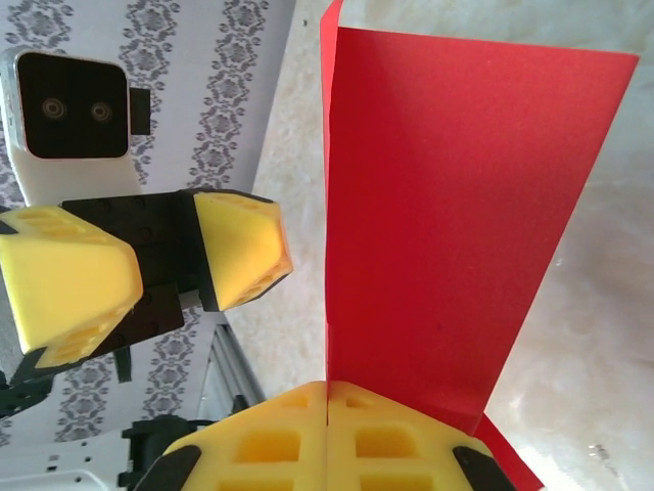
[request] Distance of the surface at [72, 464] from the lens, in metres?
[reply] around 0.391 metres
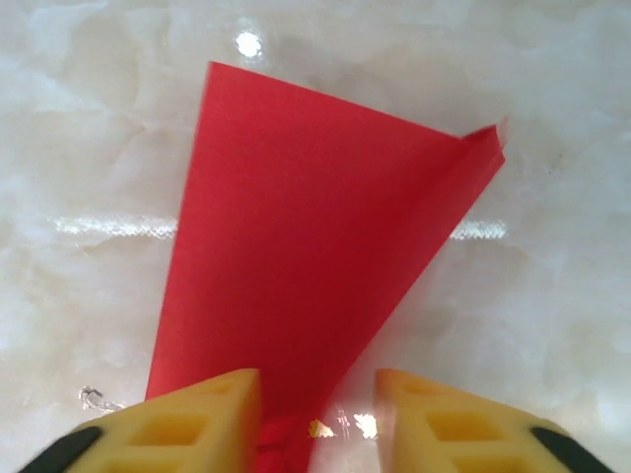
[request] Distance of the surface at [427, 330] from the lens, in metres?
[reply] around 0.112 metres
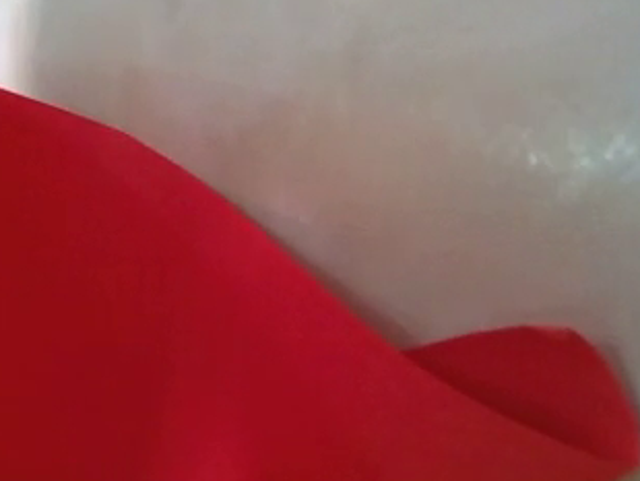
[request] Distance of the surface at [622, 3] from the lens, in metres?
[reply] around 0.055 metres
